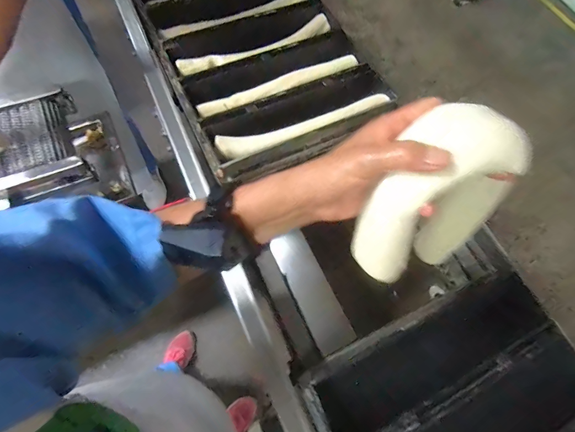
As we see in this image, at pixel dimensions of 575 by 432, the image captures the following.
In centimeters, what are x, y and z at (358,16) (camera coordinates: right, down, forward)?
(44.5, -124.9, 200.9)

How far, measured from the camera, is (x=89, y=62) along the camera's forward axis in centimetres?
77.3

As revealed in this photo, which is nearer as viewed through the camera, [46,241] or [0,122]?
[46,241]

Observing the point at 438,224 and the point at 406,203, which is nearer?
the point at 406,203

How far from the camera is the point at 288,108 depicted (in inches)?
25.43

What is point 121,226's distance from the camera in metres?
0.255

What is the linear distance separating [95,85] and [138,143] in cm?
25.4

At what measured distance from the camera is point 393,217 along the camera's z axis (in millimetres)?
241

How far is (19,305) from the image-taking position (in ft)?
0.657

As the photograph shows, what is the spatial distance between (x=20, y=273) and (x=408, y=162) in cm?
25.8

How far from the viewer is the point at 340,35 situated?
0.723m

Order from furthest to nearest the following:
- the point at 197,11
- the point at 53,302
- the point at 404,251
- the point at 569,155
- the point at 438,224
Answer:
1. the point at 569,155
2. the point at 197,11
3. the point at 438,224
4. the point at 404,251
5. the point at 53,302

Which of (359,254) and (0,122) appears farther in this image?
(0,122)

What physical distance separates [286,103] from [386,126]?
1.436 feet

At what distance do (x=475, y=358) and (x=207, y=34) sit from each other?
794 mm

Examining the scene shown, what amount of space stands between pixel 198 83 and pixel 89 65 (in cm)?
37.1

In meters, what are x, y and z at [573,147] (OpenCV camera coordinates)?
(1.612, -0.384, 1.802)

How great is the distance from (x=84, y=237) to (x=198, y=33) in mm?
602

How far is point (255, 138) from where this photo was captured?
59.6cm

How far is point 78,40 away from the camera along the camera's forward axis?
707mm

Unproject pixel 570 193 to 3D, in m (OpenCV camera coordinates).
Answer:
(1.514, -0.120, 1.713)

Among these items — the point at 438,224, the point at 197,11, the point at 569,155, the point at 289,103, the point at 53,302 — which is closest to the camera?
the point at 53,302

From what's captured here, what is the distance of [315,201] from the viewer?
25.2 cm
